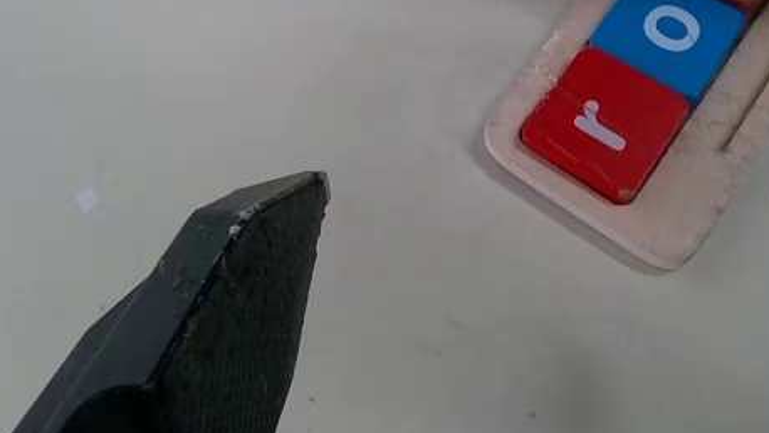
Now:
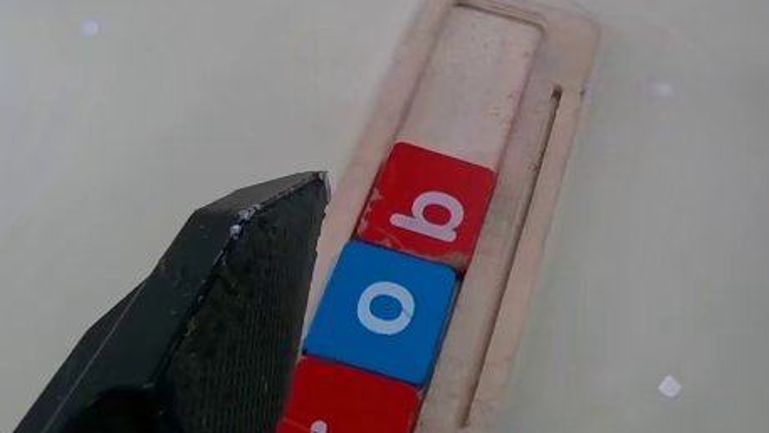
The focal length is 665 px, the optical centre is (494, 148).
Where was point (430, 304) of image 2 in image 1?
[714, 36]
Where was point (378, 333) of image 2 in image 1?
[661, 47]
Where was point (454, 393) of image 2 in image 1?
[719, 121]
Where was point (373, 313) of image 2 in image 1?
[659, 29]
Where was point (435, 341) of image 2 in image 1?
[714, 68]
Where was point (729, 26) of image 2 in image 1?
out of view
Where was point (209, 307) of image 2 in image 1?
on the gripper
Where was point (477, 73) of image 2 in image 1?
out of view
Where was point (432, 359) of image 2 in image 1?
[706, 83]
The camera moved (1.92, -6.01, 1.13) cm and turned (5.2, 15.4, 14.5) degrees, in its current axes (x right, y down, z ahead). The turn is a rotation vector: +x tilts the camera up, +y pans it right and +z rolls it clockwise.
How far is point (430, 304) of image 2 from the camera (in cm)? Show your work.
Match in image 1: (714, 36)
Lens distortion: small
Without the rotation = (714, 36) rotated by (-5.2, -15.4, -14.5) degrees = (503, 74)
Disparity in y = 74 - 304 = -230 px
Pixels from centre = 74 - 148 = -74 px
Depth = (focal length * move down - pixels from centre * move ahead) / disparity = (665 * (-6.01) - (-74) * 1.13) / (-230) = (-3996.65 - (-83.62)) / (-230) = -3913.03 / (-230) = 17.0 cm
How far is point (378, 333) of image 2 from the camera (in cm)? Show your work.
Match in image 1: (661, 47)
Lens distortion: small
Without the rotation = (661, 47) rotated by (-5.2, -15.4, -14.5) degrees = (458, 95)
Disparity in y = 95 - 333 = -238 px
Pixels from centre = 95 - 148 = -53 px
Depth = (focal length * move down - pixels from centre * move ahead) / disparity = (665 * (-6.01) - (-53) * 1.13) / (-238) = (-3996.65 - (-59.89)) / (-238) = -3936.76 / (-238) = 16.5 cm
